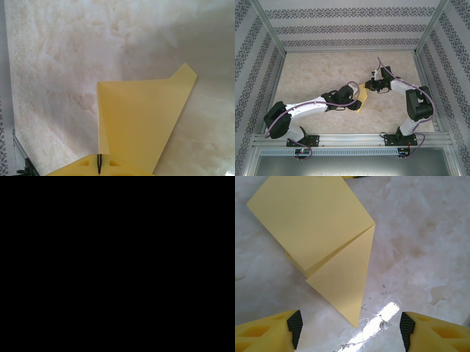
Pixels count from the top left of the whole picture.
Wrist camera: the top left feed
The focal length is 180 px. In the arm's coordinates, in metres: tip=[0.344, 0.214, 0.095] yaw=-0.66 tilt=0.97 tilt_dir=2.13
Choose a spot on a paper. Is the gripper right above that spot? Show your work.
Paper: pixel (144, 118)
Spot straight below the gripper: (182, 131)
Error right in the picture: about -0.025 m
Error up in the picture: about 0.009 m
Picture right, in the arm's axes = (cos(yaw), sin(yaw)) = (cos(-0.66), sin(-0.66)) = (0.790, -0.613)
Picture up, in the arm's axes = (-sin(yaw), cos(yaw)) = (0.613, 0.790)
Move = error right * picture right + error up * picture up = -0.025 * (0.790, -0.613) + 0.009 * (0.613, 0.790) = (-0.014, 0.022) m
Target = tip + move = (0.344, 0.214) + (-0.014, 0.022) = (0.330, 0.236) m
Length of the move = sqrt((-0.014)^2 + 0.022^2) = 0.026 m
Lined up (within 0.02 m)? 0.026 >= 0.02, so no
